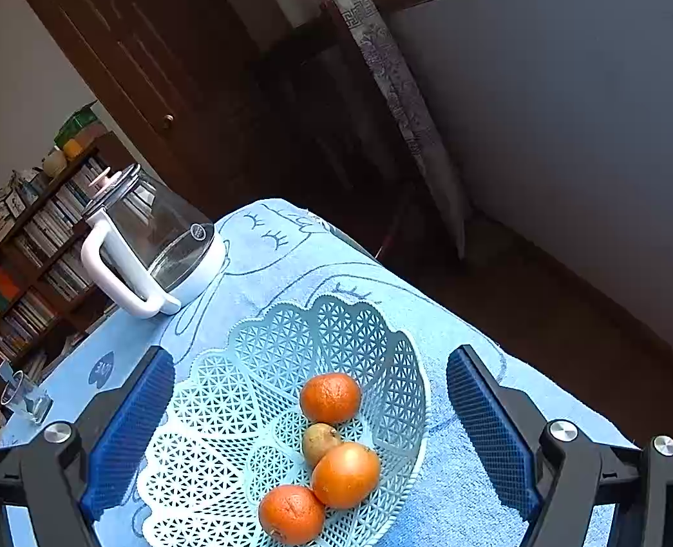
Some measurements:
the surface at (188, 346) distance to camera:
41.7 cm
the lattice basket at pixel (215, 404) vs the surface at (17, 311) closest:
The lattice basket at pixel (215, 404)
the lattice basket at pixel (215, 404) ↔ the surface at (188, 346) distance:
14.2 cm
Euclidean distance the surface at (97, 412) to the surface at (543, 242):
108.0 cm
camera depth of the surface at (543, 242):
96.1 cm
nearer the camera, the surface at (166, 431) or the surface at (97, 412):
The surface at (97, 412)
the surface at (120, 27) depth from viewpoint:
137.2 cm
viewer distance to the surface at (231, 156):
182.4 cm
